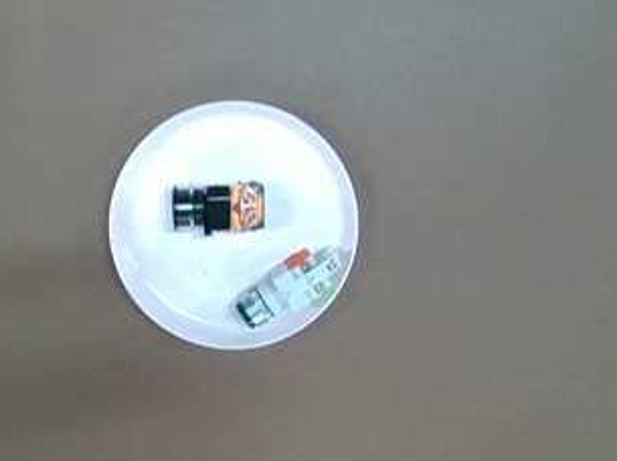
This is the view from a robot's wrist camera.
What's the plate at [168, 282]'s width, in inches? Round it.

7 inches

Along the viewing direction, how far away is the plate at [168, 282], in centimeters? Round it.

60 centimeters

